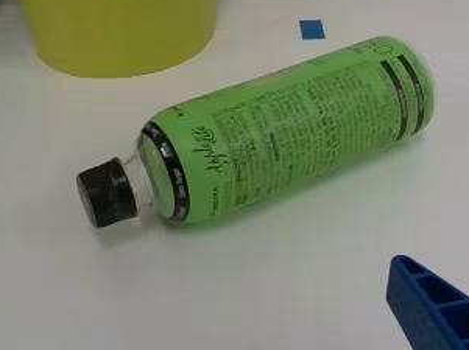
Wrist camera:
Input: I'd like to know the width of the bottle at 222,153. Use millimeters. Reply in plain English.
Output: To grasp the bottle at 222,153, the gripper must open about 61 mm.
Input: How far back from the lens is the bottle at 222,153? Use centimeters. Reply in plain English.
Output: The depth of the bottle at 222,153 is 30.2 cm.
